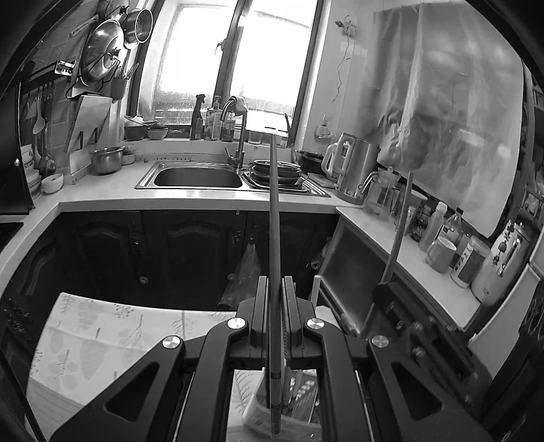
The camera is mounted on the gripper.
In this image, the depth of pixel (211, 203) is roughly 0.640 m.
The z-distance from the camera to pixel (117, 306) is 0.329 m.
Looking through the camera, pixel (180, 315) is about 0.365 m away.
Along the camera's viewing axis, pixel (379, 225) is 0.720 m out.
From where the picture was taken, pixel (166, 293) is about 0.761 m away.
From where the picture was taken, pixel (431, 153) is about 0.649 m away.
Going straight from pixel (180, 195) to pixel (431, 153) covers 1.001 m.
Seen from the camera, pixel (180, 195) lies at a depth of 0.623 m.
